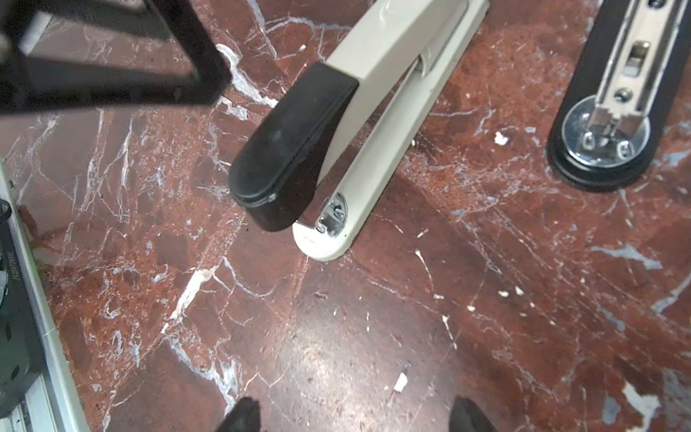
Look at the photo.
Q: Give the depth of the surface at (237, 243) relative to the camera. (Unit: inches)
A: about 8.9 in
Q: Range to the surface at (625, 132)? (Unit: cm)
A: about 12.4 cm
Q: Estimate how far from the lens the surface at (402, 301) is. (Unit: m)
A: about 0.174 m
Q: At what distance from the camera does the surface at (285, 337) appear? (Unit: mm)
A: about 197 mm
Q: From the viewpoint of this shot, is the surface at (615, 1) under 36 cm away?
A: yes
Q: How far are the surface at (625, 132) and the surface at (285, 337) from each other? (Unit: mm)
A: about 171 mm
